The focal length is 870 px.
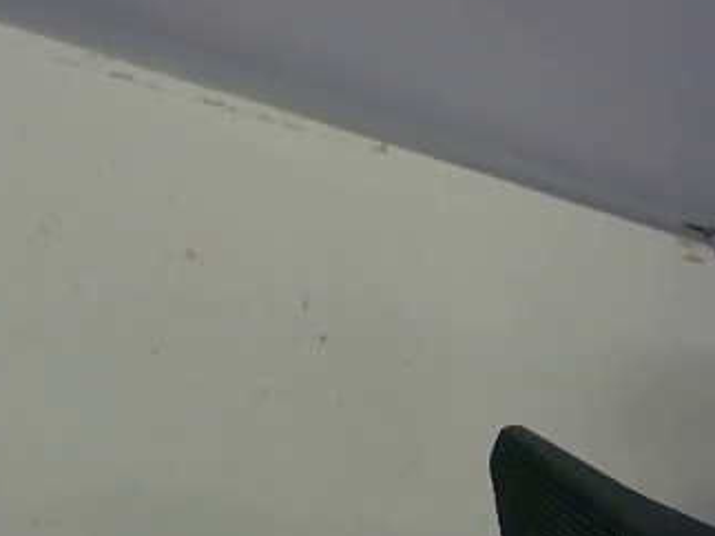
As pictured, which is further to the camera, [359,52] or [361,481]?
[359,52]

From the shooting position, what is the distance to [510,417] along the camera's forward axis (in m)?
0.667

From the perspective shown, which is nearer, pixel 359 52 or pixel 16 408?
pixel 16 408

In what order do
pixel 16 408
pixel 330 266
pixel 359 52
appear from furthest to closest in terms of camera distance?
pixel 359 52 → pixel 330 266 → pixel 16 408

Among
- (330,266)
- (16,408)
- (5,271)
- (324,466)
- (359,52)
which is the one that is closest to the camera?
(16,408)

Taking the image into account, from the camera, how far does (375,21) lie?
697 millimetres

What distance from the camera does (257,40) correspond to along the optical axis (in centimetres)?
68.8

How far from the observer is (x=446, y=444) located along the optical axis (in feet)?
2.016

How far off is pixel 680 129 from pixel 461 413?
1.336 ft

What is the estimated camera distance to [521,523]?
0.436 ft

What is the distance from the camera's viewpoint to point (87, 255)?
0.529m

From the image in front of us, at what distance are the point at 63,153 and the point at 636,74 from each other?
50.7 cm

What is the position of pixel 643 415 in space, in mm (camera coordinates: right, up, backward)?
(245, -128, -764)

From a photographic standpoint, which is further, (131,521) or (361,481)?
(361,481)

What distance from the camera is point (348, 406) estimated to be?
1.915ft

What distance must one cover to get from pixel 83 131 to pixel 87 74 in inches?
2.16

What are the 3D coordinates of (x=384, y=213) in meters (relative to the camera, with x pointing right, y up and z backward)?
(0.020, 0.043, -0.712)

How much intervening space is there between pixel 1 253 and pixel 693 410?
0.620 m

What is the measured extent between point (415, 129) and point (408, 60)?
0.233 feet

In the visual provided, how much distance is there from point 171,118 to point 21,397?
258mm

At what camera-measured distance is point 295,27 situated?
68.6cm

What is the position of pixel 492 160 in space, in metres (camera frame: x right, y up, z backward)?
(0.125, 0.099, -0.842)

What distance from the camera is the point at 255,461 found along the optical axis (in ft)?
1.700
